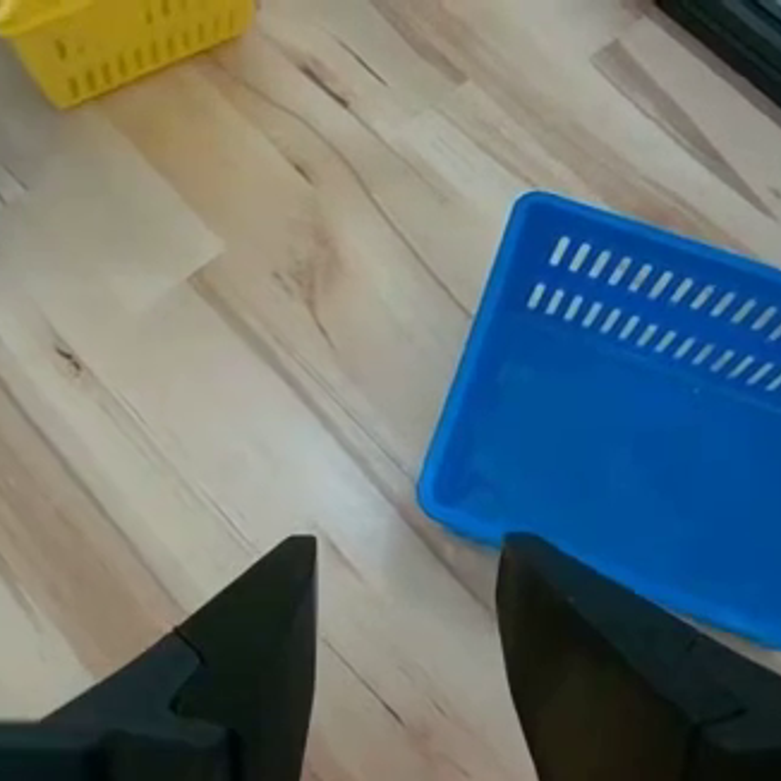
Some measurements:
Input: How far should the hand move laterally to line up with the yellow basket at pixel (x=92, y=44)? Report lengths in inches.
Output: left 3.9 in
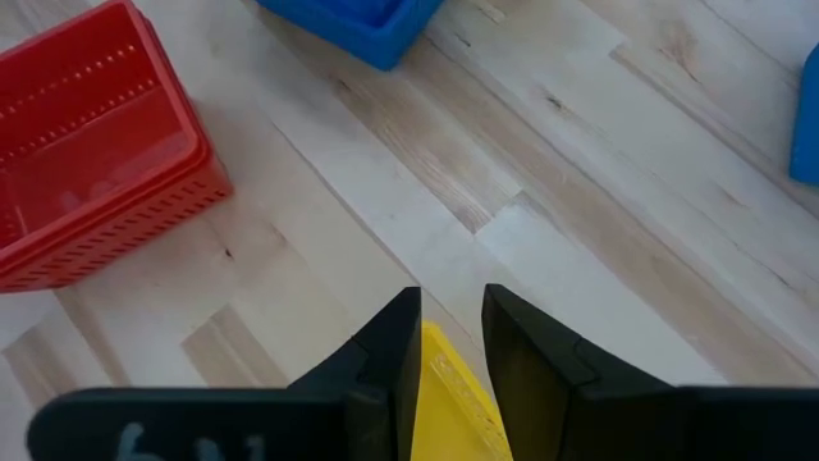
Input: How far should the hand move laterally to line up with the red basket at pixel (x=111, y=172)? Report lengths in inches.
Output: left 8.4 in
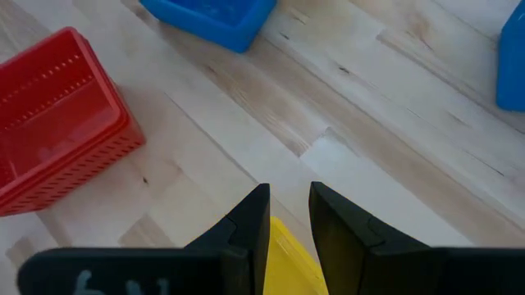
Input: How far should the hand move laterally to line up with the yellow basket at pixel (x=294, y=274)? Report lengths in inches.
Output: right 0.6 in
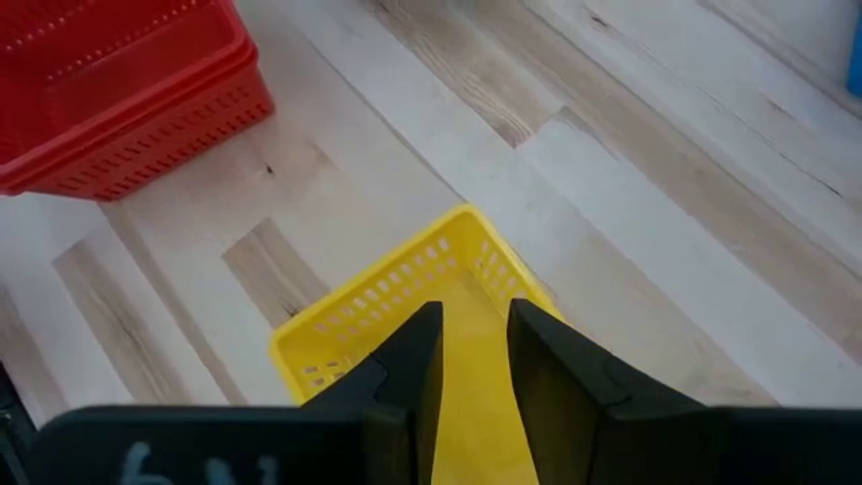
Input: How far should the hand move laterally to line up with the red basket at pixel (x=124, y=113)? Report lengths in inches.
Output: left 6.6 in
